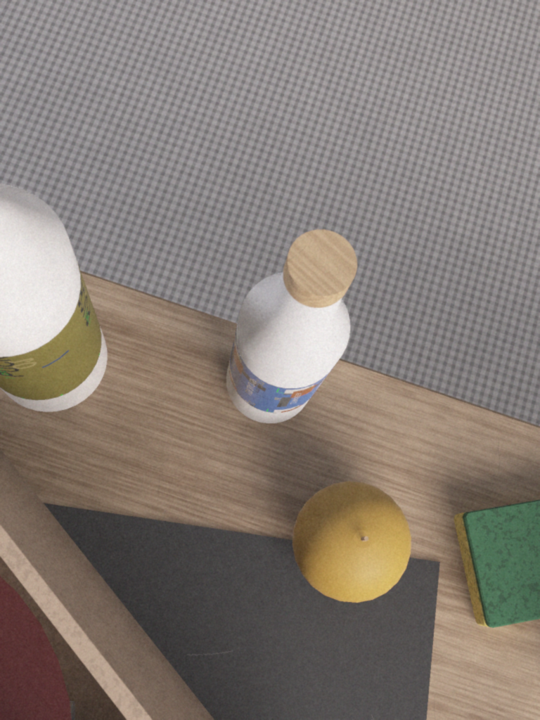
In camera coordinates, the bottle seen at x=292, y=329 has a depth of 40 cm.
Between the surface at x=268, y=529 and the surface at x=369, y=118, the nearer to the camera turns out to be the surface at x=268, y=529.
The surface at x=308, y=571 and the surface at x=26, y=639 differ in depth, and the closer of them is the surface at x=26, y=639.
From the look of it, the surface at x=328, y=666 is 53 cm from the camera.
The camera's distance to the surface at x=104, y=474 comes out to 55 cm.
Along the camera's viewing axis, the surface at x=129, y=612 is 53 cm out.
